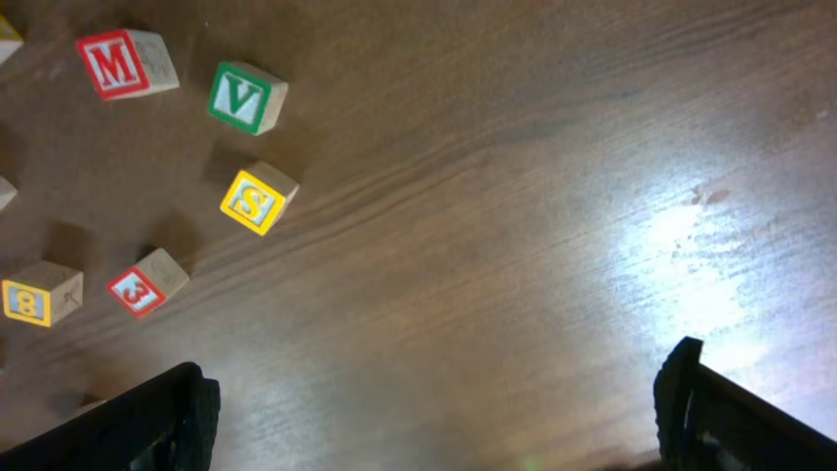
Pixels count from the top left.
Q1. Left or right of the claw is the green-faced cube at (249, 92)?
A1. left

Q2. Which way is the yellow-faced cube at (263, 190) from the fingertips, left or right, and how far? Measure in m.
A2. left by 0.09 m

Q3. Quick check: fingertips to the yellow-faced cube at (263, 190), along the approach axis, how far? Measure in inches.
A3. 7 in

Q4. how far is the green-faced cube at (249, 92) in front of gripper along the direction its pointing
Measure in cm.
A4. 17 cm

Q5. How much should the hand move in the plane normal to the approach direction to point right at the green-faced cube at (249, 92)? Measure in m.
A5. left by 0.09 m and up by 0.05 m

